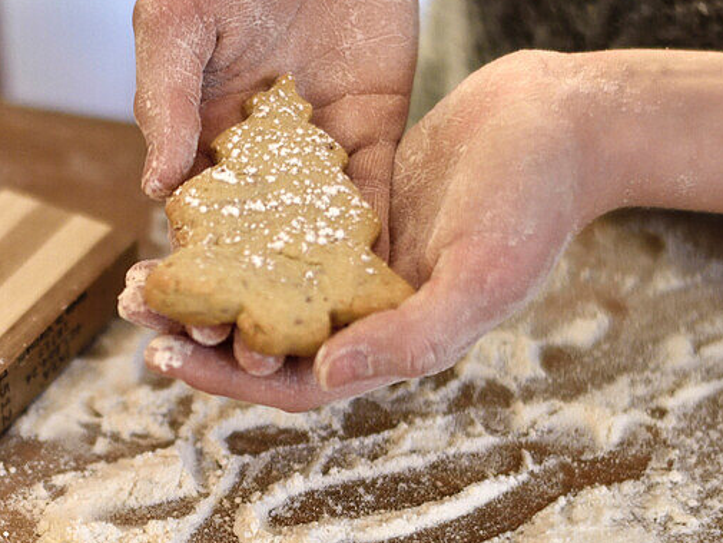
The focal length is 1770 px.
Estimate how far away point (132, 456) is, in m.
0.583
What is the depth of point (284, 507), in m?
0.564
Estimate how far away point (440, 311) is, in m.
0.514
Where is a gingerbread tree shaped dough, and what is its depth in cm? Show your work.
Pixel: (274, 237)
Opposite edges: (271, 353), (279, 79)
Apparent size = √((279 − 271)² + (353 − 79)²) = 274 px
Physical size ≈ 8.5 cm
Depth = focal length × physical size / apparent size = 1770 × 8.5 / 274 = 54.9 cm
